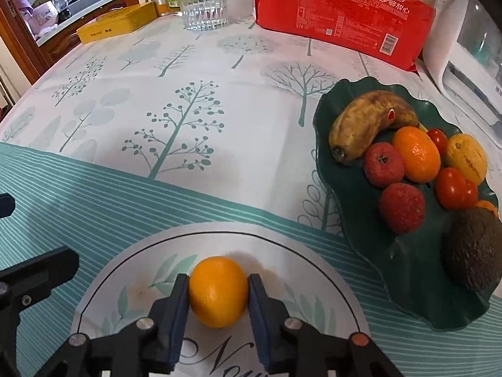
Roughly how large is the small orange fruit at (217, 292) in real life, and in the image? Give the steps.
Physical size: about 2.9 cm
Edge pixels: (188, 292), (248, 292)
Size in pixels = 248 - 188 = 60 px
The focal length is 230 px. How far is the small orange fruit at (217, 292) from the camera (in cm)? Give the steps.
Distance = focal length * physical size / size in pixels = 230 * 2.9 / 60 = 11.1 cm
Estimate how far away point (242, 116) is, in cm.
18.0
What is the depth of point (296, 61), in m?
0.217
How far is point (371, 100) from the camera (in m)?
0.126
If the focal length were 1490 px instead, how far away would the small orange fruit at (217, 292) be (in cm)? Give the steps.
Distance = focal length * physical size / size in pixels = 1490 * 2.9 / 60 = 72.0 cm
